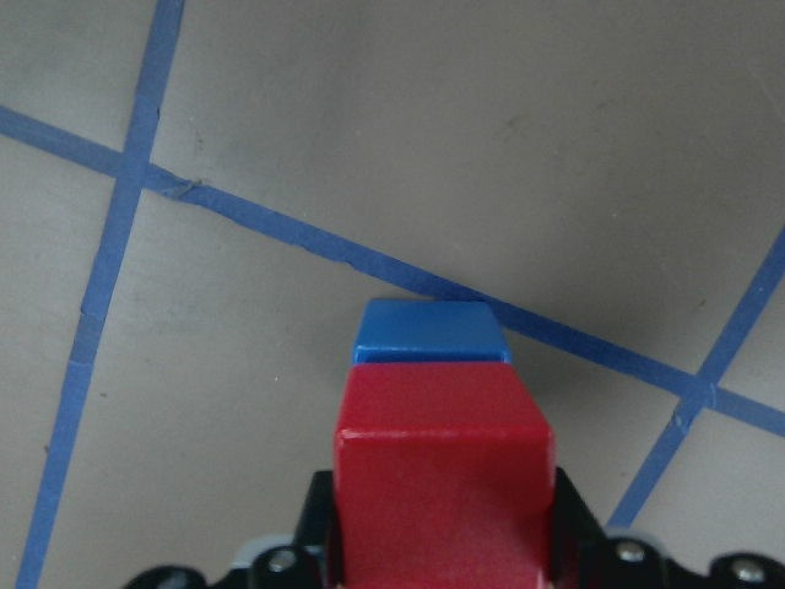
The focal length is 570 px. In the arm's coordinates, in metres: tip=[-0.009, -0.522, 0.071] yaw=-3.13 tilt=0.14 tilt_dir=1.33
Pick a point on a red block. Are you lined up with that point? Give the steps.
Red block: pixel (442, 473)
Spot straight below the gripper: (438, 503)
Offset right in the image ≈ -0.001 m
Offset up in the image ≈ 0.025 m
Image right, in the arm's axes = (cos(yaw), sin(yaw)) = (cos(-3.13), sin(-3.13)) = (-1.000, -0.012)
Image up, in the arm's axes = (-sin(yaw), cos(yaw)) = (0.012, -1.000)
Move = offset right × image right + offset up × image up = -0.001 × (-1.000, -0.012) + 0.025 × (0.012, -1.000) = (0.001, -0.025) m
New position = tip + move = (-0.009, -0.522) + (0.001, -0.025) = (-0.008, -0.547) m
Distance to move = √(0.001² + (-0.025)²) = 0.025 m
Lined up (within 0.02 m)? 0.025 ≥ 0.02, so no
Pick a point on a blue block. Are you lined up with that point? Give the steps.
Blue block: pixel (428, 335)
Spot straight below the gripper: (438, 503)
Offset right in the image ≈ -0.003 m
Offset up in the image ≈ 0.039 m
Image right, in the arm's axes = (cos(yaw), sin(yaw)) = (cos(-3.13), sin(-3.13)) = (-1.000, -0.012)
Image up, in the arm's axes = (-sin(yaw), cos(yaw)) = (0.012, -1.000)
Move = offset right × image right + offset up × image up = -0.003 × (-1.000, -0.012) + 0.039 × (0.012, -1.000) = (0.003, -0.039) m
New position = tip + move = (-0.009, -0.522) + (0.003, -0.039) = (-0.006, -0.561) m
Distance to move = √(0.003² + (-0.039)²) = 0.039 m
Lined up (within 0.02 m)? 0.039 ≥ 0.02, so no
